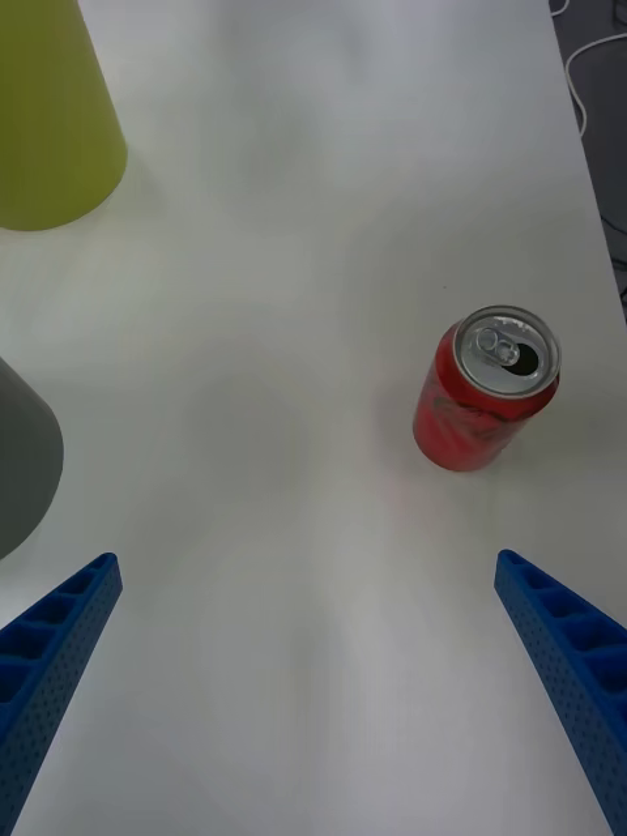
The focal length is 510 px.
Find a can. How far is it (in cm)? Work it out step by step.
Location: (483, 379)
Endpoints: (439, 344), (521, 424)
Apparent size = sqrt((521 - 439)**2 + (424 - 344)**2) = 115 px
True size ~ 6.0 cm
Distance from the camera = focal length * true size / apparent size = 510 * 6.0 / 115 = 26.6 cm
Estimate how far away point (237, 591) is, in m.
0.343
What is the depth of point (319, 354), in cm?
40.7
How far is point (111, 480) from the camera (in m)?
0.376
